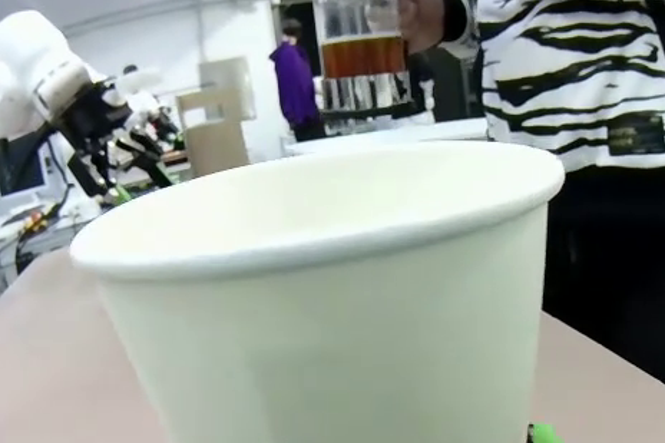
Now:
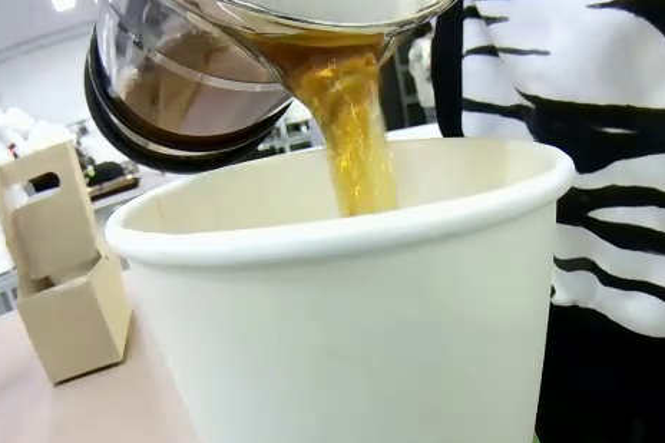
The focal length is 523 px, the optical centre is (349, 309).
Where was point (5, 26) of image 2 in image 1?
[85, 0]
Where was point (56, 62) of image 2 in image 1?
[132, 38]
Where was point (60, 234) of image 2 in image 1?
[220, 150]
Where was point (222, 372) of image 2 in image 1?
moved
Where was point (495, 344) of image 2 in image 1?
moved
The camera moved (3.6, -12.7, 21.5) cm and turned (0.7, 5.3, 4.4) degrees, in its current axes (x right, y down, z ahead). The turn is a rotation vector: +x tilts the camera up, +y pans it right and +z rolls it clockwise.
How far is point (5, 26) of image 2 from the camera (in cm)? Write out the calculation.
Same point in image 1: (85, 0)
Lens distortion: too large to triangulate
Depth by eye ≈ 362.2 cm
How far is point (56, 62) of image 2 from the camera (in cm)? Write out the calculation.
Same point in image 1: (132, 38)
Lens distortion: too large to triangulate
Depth by eye ≈ 483.5 cm
